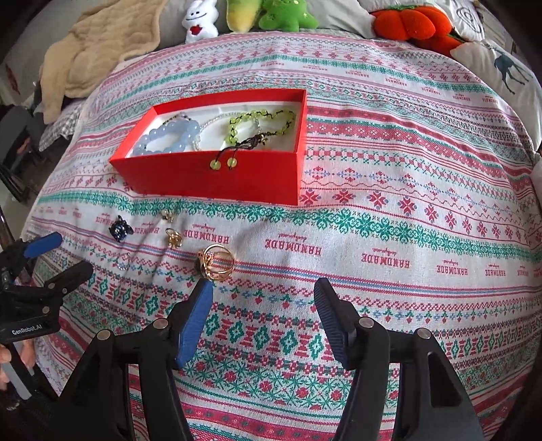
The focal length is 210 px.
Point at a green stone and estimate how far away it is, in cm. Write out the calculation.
Location: (216, 261)
Opposite edges: (214, 281), (217, 243)
Apparent span = √((217 − 214)² + (281 − 243)²) = 38 px
Actual span ≈ 2.9 cm
Depth = focal length × actual span / apparent span = 210 × 2.9 / 38 = 16.0 cm
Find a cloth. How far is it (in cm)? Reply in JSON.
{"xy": [372, 237], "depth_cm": 14.1}
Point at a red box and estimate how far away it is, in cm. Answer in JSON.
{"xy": [216, 179], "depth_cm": 15.3}
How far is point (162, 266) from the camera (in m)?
0.155
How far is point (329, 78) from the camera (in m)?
0.249
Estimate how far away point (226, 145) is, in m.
0.165
